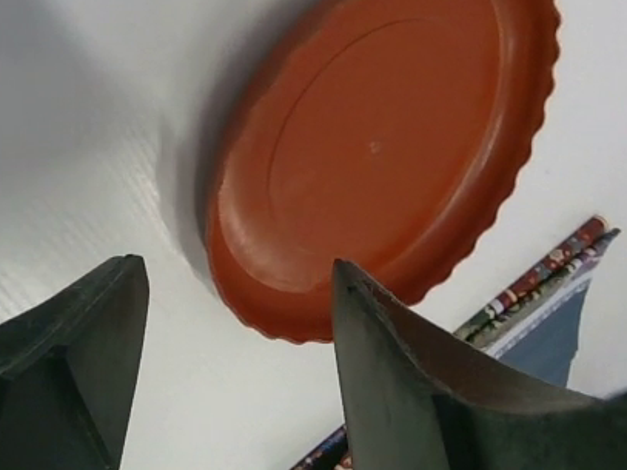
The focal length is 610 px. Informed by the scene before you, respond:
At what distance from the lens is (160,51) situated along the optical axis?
0.17 m

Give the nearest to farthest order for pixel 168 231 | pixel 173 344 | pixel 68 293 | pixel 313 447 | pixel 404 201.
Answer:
pixel 68 293 < pixel 168 231 < pixel 173 344 < pixel 404 201 < pixel 313 447

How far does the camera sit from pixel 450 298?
378 millimetres

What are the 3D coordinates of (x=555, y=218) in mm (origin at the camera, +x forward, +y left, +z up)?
(408, -157, 12)

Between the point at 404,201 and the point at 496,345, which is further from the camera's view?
the point at 496,345

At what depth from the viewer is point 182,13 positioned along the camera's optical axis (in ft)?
0.55

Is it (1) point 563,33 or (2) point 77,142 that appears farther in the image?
(1) point 563,33

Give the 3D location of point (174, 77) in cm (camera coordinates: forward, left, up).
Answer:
(17.8, 4.2, 4.8)

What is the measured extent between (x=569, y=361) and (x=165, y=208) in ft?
1.71

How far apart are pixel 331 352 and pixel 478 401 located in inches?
10.39

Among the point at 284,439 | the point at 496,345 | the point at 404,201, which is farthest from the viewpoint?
the point at 496,345

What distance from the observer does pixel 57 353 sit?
0.08 metres

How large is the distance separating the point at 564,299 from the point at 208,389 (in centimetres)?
33.1

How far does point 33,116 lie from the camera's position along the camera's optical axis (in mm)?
157

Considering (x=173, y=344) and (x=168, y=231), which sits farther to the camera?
(x=173, y=344)

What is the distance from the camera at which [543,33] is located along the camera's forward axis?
25.8 centimetres

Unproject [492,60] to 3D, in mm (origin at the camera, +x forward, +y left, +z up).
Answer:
(266, -77, 76)

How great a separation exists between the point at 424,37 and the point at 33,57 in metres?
0.15

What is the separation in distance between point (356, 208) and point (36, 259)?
5.40 inches

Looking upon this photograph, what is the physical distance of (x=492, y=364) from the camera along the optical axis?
8.7 cm

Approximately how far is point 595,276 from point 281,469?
31.5cm

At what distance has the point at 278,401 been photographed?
321 millimetres

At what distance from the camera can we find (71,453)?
9.1 cm
